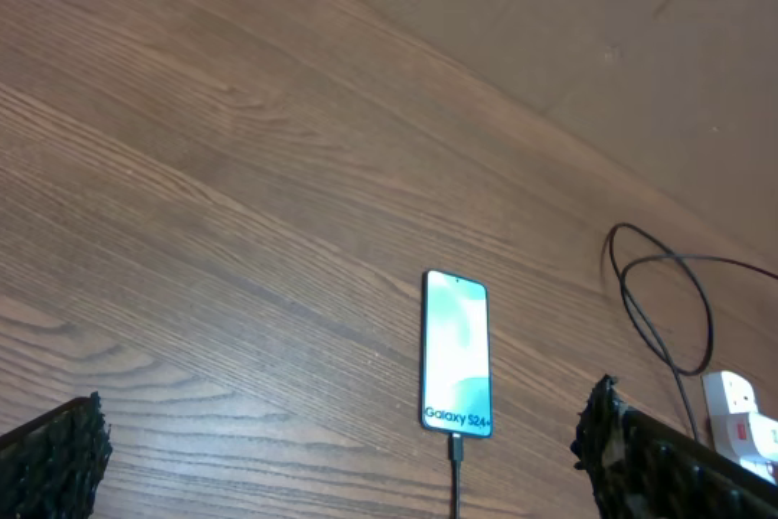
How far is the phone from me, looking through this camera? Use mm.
about 470 millimetres

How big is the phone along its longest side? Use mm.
about 154 millimetres

